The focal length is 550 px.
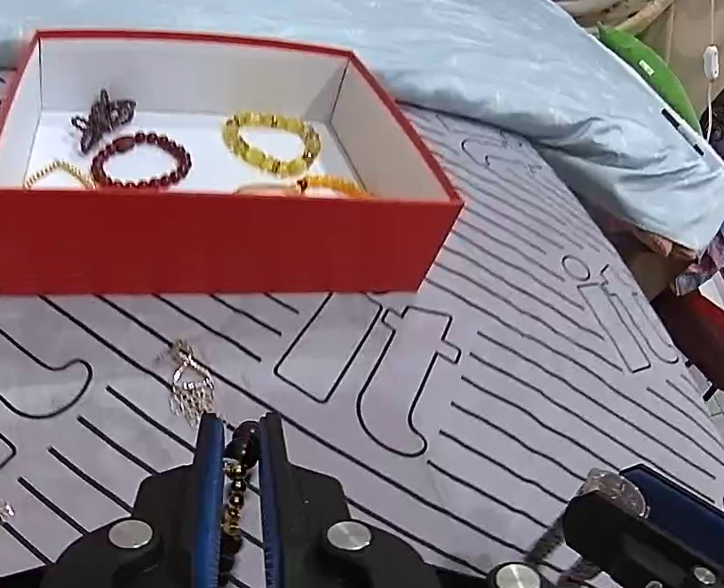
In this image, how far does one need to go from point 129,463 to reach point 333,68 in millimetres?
312

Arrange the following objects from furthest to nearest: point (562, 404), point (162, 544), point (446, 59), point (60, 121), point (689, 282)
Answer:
point (689, 282) → point (446, 59) → point (60, 121) → point (562, 404) → point (162, 544)

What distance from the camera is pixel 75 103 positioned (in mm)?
328

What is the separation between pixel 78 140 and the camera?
31.1 centimetres

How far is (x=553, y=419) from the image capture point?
287 millimetres

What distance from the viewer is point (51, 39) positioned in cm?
29.0

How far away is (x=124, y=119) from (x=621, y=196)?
1.759ft

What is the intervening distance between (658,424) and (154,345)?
309 mm

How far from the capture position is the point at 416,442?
0.822 feet

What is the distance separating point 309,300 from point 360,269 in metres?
0.031

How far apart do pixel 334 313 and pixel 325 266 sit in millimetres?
27

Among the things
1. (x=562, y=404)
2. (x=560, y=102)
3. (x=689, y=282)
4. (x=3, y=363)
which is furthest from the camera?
(x=689, y=282)

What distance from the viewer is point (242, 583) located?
18.1 cm

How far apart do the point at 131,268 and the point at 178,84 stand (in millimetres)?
180

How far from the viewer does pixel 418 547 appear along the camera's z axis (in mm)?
215

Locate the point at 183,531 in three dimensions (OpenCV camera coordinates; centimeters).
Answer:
(-2.7, 3.8, 7.8)

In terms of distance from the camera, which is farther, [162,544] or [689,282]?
[689,282]

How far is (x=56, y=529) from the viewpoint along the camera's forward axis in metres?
0.165

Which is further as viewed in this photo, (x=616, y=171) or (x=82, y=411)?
(x=616, y=171)

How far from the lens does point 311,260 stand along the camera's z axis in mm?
267

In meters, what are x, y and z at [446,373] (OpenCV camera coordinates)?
(0.045, 0.041, 0.284)

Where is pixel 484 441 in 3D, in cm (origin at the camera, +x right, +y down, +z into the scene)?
(6.4, 7.3, 26.3)
